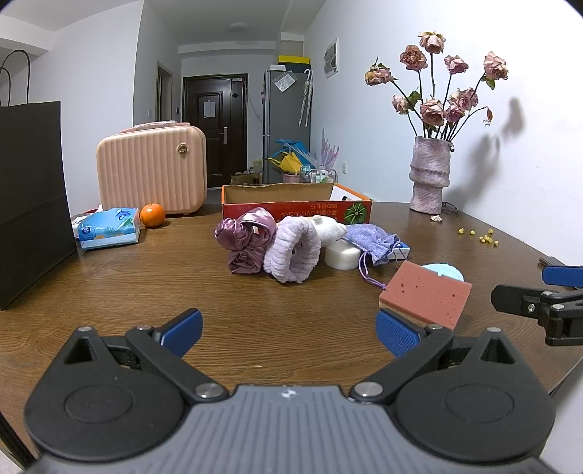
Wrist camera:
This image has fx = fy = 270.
Which of pixel (292,116) and pixel (139,79) is at the front, depth-wise? Answer in a sentence.
Answer:
Pixel (139,79) is in front.
Which of pixel (422,138) and pixel (149,111) is at the front, depth-wise? Answer in a sentence.
Answer:
Pixel (422,138) is in front.
Which of pixel (270,51) and pixel (292,139) is at the front, depth-wise? Answer in a sentence.
Answer:
Pixel (292,139) is in front.
In three-dimensional space, how far apart are pixel (61,181) and pixel (292,116)? No need to be exact. Tell me briefly.
Answer:
10 ft or so.
Pixel (61,181) closer than 0.7 ft to the lens?
Answer:
No.
dist pixel (270,51) to pixel (139,79)? No need to be exact. Tell me briefly.
Answer:
Straight line: 8 ft.
Using depth, how far is pixel (292,139) from pixel (149,111)? No need to be exact. Tell me briefly.
Answer:
Around 6 ft, point to point.
